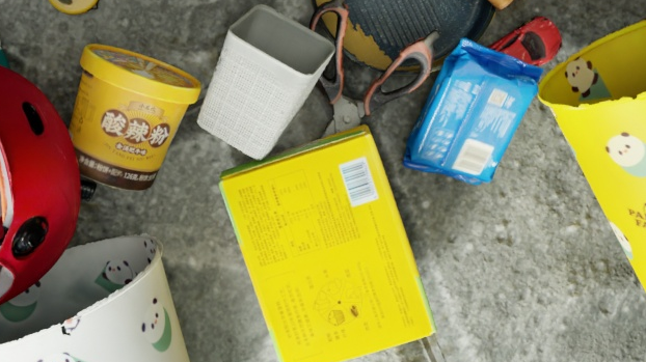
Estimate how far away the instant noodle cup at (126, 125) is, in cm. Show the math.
Endpoints: (146, 55), (113, 187)
Actual size ≈ 13.2 cm
Size in the image = √((146 − 113)² + (187 − 55)²) = 136 px
Focal length ≈ 950 px
Distance = focal length × actual size / size in the image = 950 × 13.2 / 136 = 92.2 cm
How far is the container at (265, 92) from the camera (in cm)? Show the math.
Endpoints: (296, 21), (224, 142)
Actual size ≈ 13.7 cm
Size in the image = √((296 − 224)² + (142 − 21)²) = 141 px
Distance = focal length × actual size / size in the image = 950 × 13.7 / 141 = 92.3 cm
